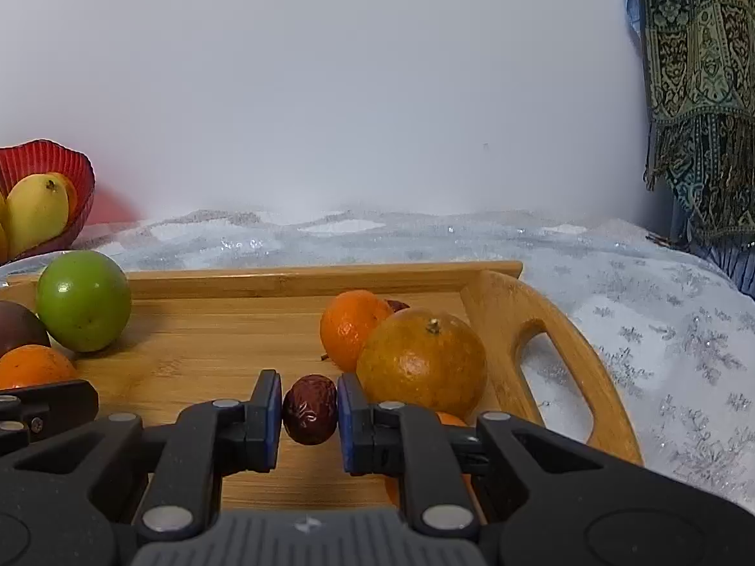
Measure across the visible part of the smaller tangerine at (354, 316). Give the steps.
Physical size ≈ 3.6 cm
Edge pixels: (329, 355), (371, 292)
Size in the image = √((371 - 329)² + (355 - 292)²) = 76 px
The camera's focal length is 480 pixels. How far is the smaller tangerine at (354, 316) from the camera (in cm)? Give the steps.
Depth = focal length · physical size / size in the image = 480 · 3.6 / 76 = 22.7 cm
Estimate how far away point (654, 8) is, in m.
0.42
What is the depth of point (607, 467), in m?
0.06
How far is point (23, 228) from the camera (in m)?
0.42
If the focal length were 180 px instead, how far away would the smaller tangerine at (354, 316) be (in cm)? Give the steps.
Depth = focal length · physical size / size in the image = 180 · 3.6 / 76 = 8.5 cm
